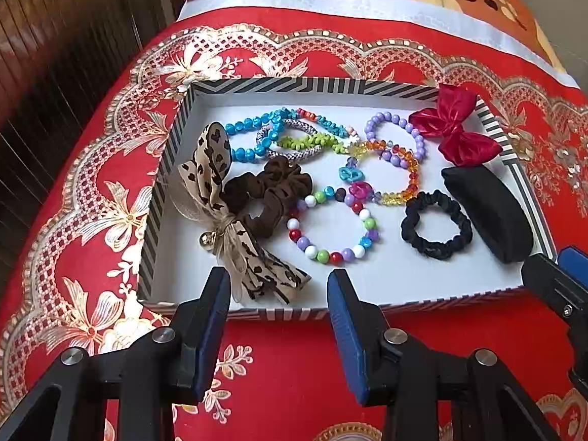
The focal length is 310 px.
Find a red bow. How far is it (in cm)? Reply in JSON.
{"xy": [462, 147], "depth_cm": 25.8}
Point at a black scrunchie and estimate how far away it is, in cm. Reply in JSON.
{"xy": [437, 251], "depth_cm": 22.1}
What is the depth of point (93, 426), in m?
0.054
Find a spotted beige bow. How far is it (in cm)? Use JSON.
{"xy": [257, 271], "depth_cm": 20.4}
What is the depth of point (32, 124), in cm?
34.0
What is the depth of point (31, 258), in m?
0.227
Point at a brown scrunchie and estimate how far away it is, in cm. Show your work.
Position in the image: (282, 184)
Edges: (248, 172), (287, 212)
Span in pixels = √((287 − 248)² + (212 − 172)²) = 56 px
Actual span ≈ 4.4 cm
Depth = focal length × actual span / span in pixels = 310 × 4.4 / 56 = 24.4 cm
